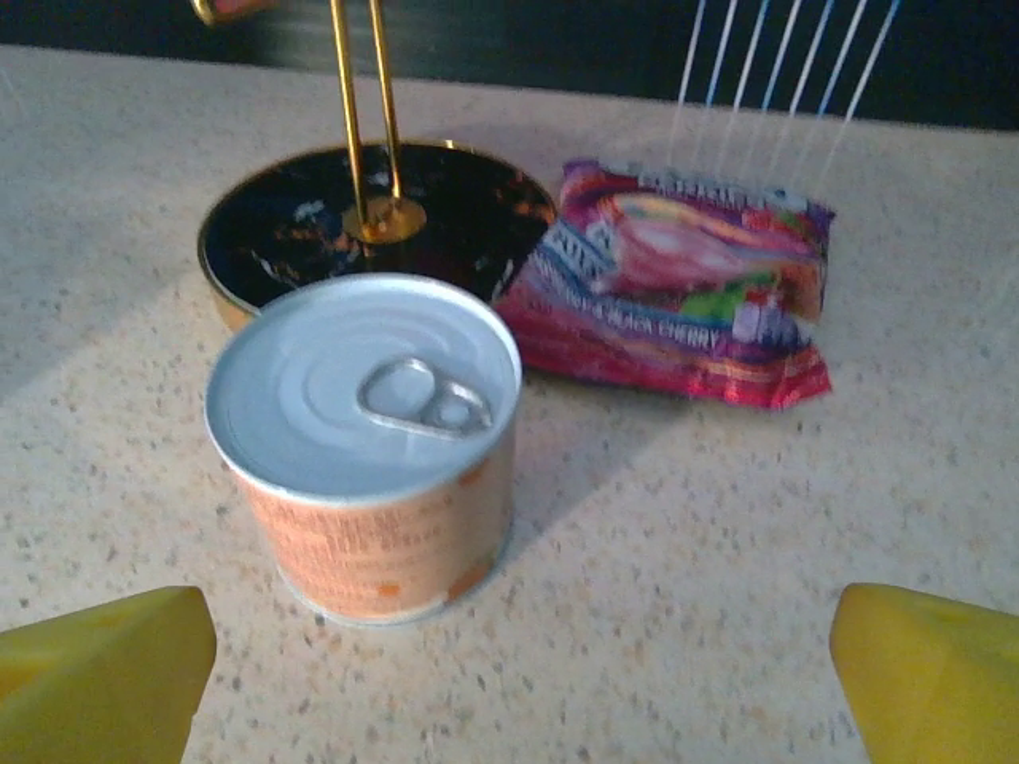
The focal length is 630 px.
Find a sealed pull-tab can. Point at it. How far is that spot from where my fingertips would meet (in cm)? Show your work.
Where the fingertips would meet: pixel (521, 619), depth ≈ 9.3 cm
Sealed pull-tab can: pixel (368, 448), depth ≈ 13.6 cm
Ahead = object depth − fingertip depth = 13.6 − 9.3 = 4.3 cm
Right of the fingertips ≈ -3.3 cm
Down from the fingertips ≈ -2.2 cm
Straight-line distance = √(ahead² + right² + down²) = √(4.3² + (-3.3)² + (-2.2)²) = 5.8 cm
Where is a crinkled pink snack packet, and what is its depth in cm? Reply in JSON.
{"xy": [679, 277], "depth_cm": 22.7}
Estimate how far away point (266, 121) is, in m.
0.378
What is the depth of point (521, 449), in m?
0.214
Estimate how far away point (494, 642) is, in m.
0.169
